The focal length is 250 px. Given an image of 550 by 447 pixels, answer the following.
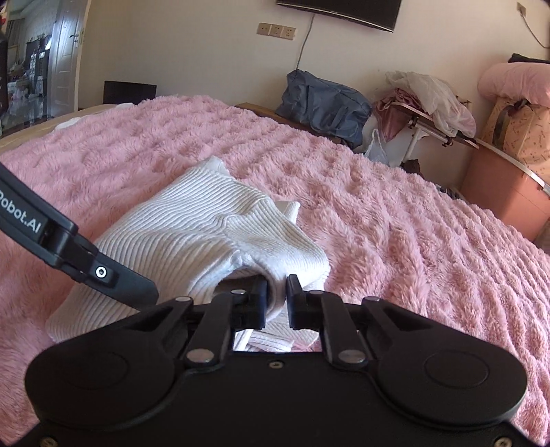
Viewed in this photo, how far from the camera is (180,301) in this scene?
0.08 meters

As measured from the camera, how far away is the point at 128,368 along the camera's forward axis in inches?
1.80

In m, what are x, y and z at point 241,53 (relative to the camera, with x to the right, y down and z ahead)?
(-0.233, -1.127, 1.449)

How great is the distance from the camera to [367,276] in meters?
0.27

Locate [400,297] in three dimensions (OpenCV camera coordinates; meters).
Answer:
(0.143, 0.088, 0.261)

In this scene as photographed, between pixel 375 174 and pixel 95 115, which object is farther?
pixel 375 174

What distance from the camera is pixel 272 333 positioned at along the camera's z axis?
189 millimetres

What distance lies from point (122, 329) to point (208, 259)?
3.49 inches

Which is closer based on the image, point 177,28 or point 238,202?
point 238,202

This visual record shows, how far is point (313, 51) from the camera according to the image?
132.6cm

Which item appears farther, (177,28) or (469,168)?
(177,28)

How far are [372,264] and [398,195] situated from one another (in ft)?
1.18

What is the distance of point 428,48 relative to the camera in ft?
3.50

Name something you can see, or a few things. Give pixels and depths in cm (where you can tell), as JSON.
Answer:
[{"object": "blue bag", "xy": [323, 102], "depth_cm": 127.2}, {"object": "small rack", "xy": [420, 117], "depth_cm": 107.6}, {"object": "blanket", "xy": [395, 224], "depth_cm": 39.1}, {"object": "dark screen", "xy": [339, 10], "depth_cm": 107.9}, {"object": "dark bar", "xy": [69, 254], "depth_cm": 9.0}, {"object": "pink cabinet", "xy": [508, 203]}]

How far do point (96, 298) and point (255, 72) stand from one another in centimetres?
170.5

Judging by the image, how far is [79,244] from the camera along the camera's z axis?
0.315 feet

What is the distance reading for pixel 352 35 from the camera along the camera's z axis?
47.29 inches

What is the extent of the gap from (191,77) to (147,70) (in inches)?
18.62
